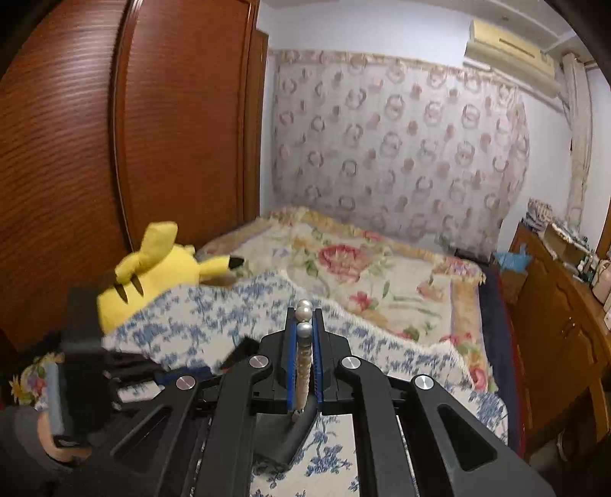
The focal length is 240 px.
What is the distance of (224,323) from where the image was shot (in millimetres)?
384

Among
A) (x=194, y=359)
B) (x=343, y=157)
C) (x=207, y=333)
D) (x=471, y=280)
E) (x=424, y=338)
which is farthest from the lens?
(x=343, y=157)

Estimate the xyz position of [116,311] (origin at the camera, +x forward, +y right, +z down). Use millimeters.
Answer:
(472, -504, 143)

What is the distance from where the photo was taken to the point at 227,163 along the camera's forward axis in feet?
3.686

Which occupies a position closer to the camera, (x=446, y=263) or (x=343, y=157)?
(x=446, y=263)

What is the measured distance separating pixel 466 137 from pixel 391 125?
0.632m

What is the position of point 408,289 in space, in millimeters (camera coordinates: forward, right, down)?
(949, 454, 140)

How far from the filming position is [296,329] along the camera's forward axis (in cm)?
10.0

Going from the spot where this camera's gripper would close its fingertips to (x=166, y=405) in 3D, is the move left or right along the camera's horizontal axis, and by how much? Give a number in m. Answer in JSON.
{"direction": "left", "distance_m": 0.043}

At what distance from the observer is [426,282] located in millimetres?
992

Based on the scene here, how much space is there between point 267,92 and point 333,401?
7.796ft

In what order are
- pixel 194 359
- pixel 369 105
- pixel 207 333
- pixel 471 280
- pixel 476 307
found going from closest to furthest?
pixel 194 359 < pixel 207 333 < pixel 476 307 < pixel 471 280 < pixel 369 105

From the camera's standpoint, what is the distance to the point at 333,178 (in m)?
2.000

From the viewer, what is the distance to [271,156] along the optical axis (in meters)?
2.144

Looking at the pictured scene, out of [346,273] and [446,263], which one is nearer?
[346,273]

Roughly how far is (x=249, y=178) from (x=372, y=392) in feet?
4.876

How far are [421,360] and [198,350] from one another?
0.592 metres

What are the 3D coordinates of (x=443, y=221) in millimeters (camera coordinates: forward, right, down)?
(1727, 1184, -307)

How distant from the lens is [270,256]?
105.6 cm

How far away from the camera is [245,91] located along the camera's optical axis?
998 mm

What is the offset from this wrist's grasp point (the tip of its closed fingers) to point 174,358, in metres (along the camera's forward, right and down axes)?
(0.175, -0.205, 0.122)

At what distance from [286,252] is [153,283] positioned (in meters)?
0.649

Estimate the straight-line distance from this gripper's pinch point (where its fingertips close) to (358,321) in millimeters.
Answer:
669

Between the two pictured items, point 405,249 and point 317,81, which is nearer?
point 405,249

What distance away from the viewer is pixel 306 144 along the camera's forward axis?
76.80 inches

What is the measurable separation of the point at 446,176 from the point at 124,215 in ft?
6.828

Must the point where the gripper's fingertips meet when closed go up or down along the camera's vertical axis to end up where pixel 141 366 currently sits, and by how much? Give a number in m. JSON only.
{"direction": "down", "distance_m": 0.070}
